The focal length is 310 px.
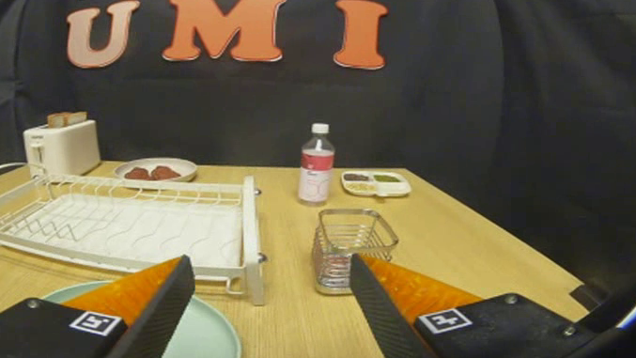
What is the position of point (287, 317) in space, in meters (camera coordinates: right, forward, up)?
(-0.024, 0.283, -0.162)

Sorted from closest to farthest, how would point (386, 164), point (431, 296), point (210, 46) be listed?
point (431, 296), point (210, 46), point (386, 164)

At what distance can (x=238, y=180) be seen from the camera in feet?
2.268

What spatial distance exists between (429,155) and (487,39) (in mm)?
490

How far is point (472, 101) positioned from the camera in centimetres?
86.3

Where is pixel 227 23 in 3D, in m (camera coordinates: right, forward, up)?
(-0.230, 0.711, 0.488)

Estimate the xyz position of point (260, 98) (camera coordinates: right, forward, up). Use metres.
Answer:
(-0.151, 0.797, 0.252)

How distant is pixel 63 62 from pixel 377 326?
1121mm

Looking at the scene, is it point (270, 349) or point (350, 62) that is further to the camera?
point (350, 62)

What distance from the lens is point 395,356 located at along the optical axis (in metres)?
0.089

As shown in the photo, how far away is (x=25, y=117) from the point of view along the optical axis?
666 millimetres

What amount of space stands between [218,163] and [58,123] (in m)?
0.463

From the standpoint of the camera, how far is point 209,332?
228 mm

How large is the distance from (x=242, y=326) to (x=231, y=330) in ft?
0.134

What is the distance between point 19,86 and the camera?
622mm

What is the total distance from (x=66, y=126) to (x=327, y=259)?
2.219 ft

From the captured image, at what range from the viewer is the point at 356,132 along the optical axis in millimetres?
861

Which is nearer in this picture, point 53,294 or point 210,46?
point 53,294

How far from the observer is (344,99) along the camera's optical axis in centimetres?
82.4

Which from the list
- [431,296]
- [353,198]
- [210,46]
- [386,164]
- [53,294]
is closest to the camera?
[431,296]

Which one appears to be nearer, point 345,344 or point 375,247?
point 345,344

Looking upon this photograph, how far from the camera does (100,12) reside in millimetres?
632

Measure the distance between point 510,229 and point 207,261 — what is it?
3.168 ft
